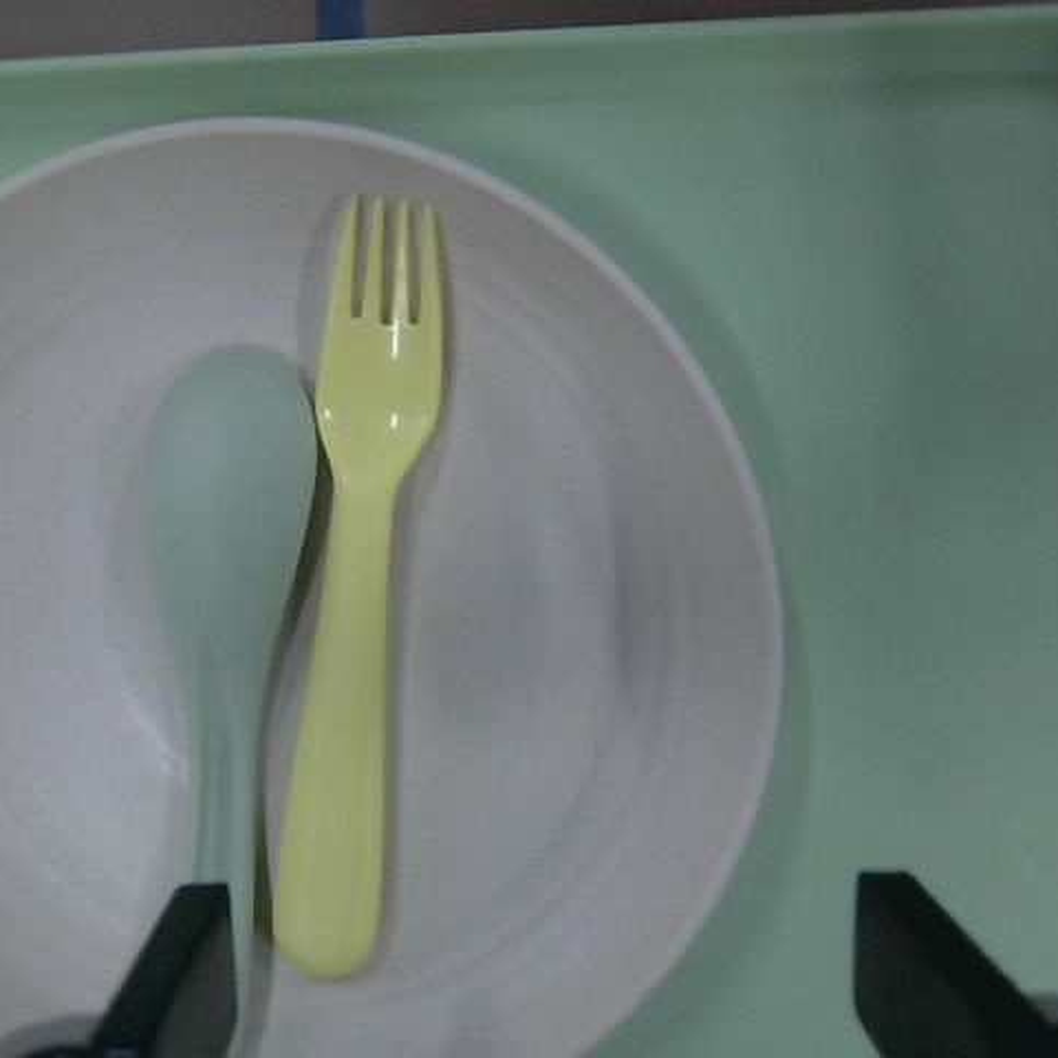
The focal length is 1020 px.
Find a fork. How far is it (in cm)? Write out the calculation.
Location: (380, 364)
Edges: (325, 976), (396, 203)
Size in pixels = sqrt((396 - 325)^2 + (976 - 203)^2) = 776 px
Physical size ≈ 15.5 cm
Distance from the camera = focal length * physical size / size in pixels = 1020 * 15.5 / 776 = 20.4 cm
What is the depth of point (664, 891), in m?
0.206
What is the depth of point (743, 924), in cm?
20.9
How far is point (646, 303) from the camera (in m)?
0.197
